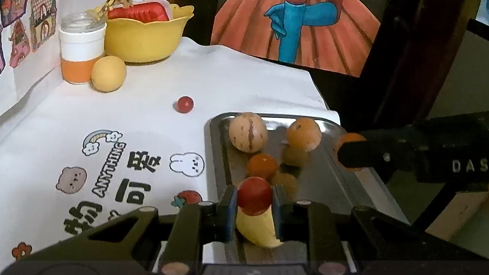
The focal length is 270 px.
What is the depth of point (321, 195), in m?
0.296
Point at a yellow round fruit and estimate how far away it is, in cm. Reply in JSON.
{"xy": [108, 72], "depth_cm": 35.6}
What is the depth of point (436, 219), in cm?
66.6
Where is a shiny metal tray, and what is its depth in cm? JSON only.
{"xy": [324, 182], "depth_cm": 31.7}
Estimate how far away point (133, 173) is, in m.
0.263
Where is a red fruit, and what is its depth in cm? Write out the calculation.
Position in the image: (254, 191)
Endpoints: (254, 177), (254, 215)
Apparent span = 215 − 177 = 38 px
True span ≈ 2.2 cm
Depth = focal length × true span ÷ apparent span = 270 × 2.2 ÷ 38 = 15.6 cm
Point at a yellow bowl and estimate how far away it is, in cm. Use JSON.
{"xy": [130, 40], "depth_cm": 41.6}
